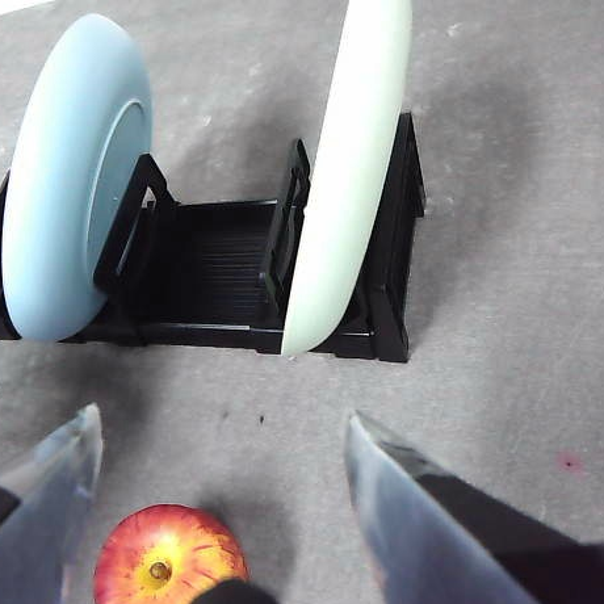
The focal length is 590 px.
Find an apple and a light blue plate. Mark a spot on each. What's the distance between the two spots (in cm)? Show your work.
Apple: pixel (167, 554), depth ≈ 27.4 cm
Light blue plate: pixel (86, 131), depth ≈ 29.2 cm
Difference in the image plane ≈ 20.5 cm
Depth difference = 29.2 - 27.4 = 1.8 cm
Total distance = √(difference in the image plane² + depth difference²) = √(20.5² + 1.8²) = 20.6 cm
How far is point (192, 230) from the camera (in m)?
0.452
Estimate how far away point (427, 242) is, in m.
0.377
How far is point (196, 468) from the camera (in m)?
0.358
